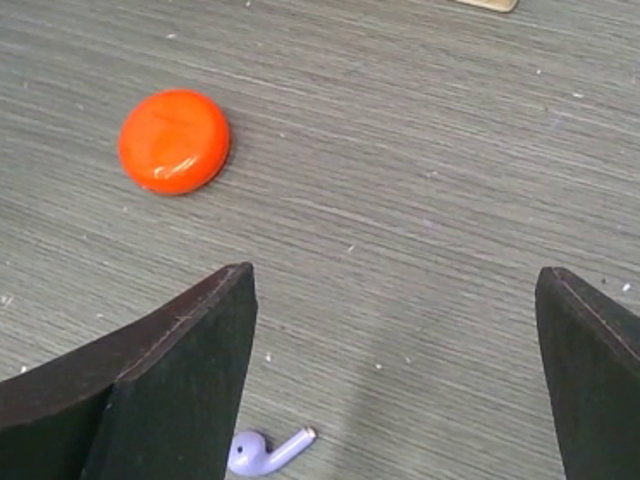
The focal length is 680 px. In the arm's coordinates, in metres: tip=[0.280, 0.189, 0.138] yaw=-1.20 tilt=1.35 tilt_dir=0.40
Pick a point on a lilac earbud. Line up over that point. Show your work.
Lilac earbud: at (250, 460)
Where the gripper would land: (430, 392)
Offset right in the image ≈ -0.065 m
Offset up in the image ≈ -0.025 m
Image right, in the arm's axes = (cos(yaw), sin(yaw)) = (cos(-1.20), sin(-1.20)) = (0.362, -0.932)
Image up, in the arm's axes = (-sin(yaw), cos(yaw)) = (0.932, 0.362)
Move = offset right * image right + offset up * image up = -0.065 * (0.362, -0.932) + (-0.025) * (0.932, 0.362) = (-0.047, 0.052) m
Target = tip + move = (0.280, 0.189) + (-0.047, 0.052) = (0.233, 0.241) m
Length of the move = sqrt((-0.047)^2 + 0.052^2) = 0.070 m
Lined up before the move (within 0.02 m)? 0.070 >= 0.02, so no
